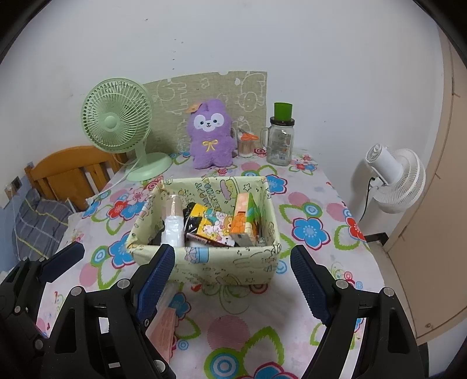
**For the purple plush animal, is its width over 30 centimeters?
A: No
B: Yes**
A

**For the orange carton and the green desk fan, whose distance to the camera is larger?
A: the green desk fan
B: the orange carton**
A

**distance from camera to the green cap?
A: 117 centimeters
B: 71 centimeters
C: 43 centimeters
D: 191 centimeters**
C

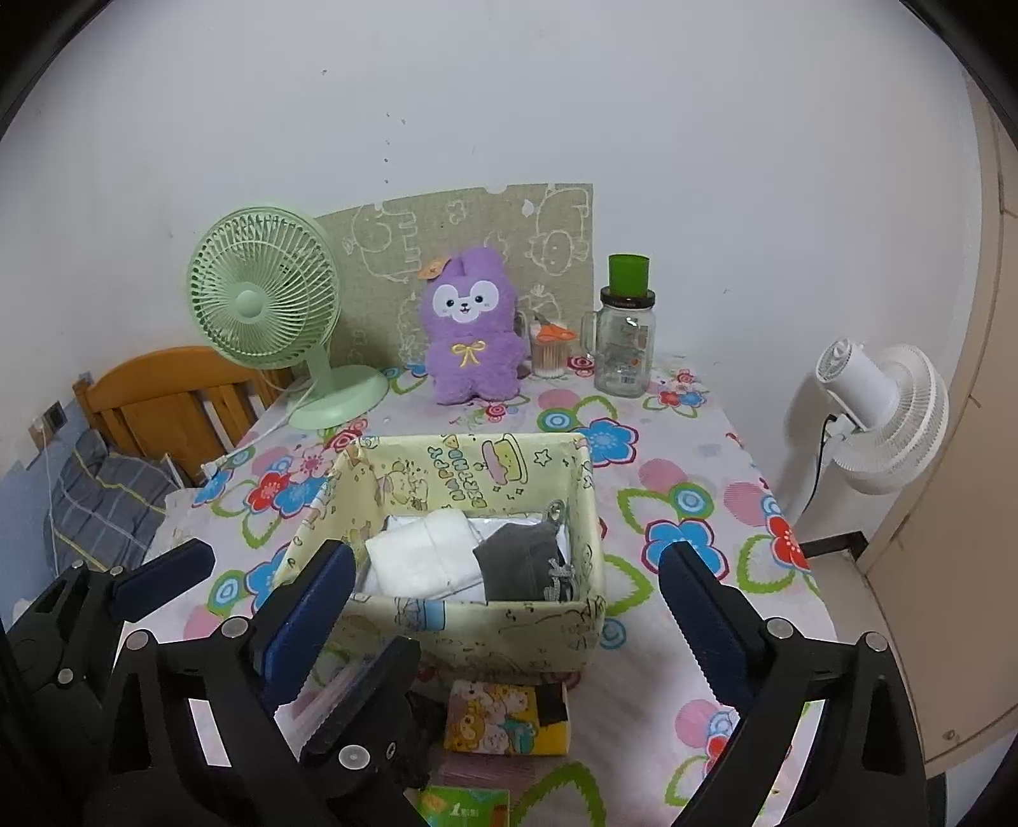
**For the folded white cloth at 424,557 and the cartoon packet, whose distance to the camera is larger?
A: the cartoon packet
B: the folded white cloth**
B

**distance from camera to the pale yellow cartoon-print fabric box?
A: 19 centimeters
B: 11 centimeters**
A

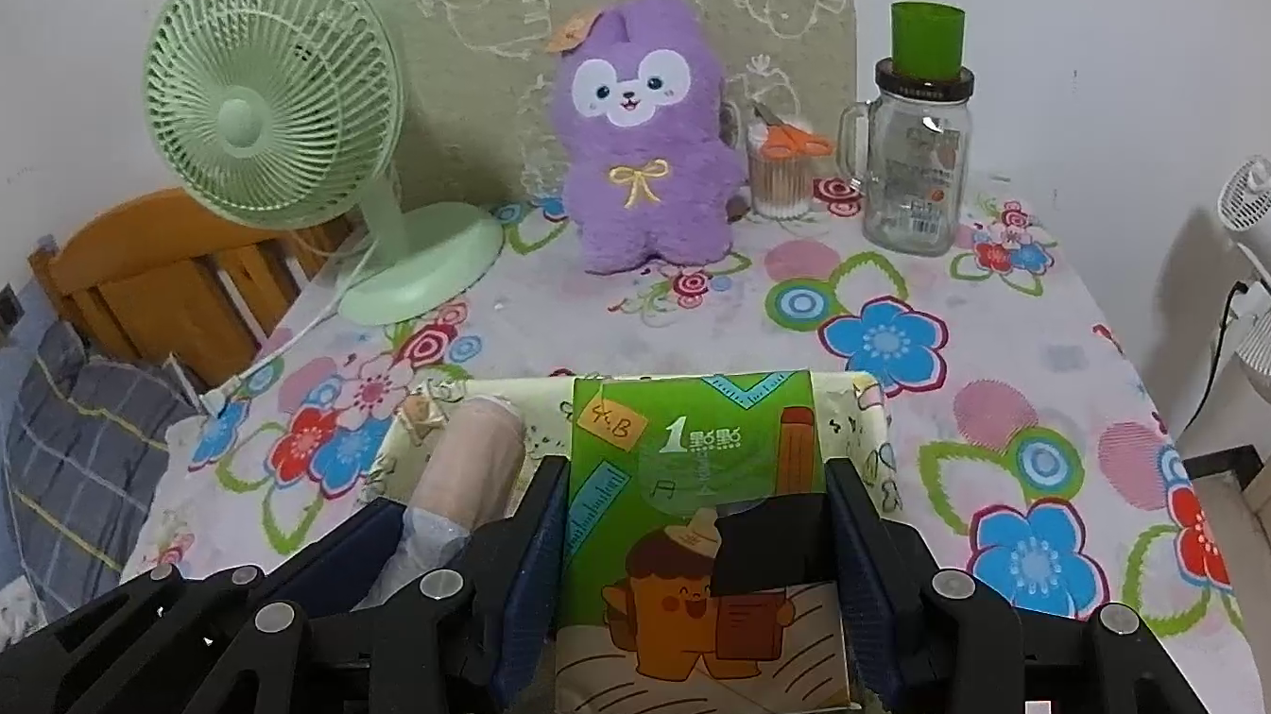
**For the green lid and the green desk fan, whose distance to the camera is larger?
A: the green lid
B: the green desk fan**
A

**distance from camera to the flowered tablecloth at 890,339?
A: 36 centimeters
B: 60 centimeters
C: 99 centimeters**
A

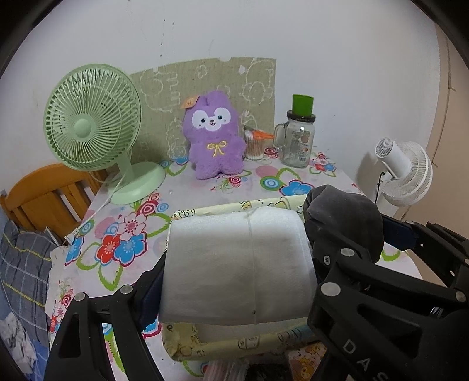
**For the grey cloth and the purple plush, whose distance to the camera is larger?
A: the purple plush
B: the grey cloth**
A

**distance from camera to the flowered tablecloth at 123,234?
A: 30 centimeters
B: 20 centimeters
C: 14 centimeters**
A

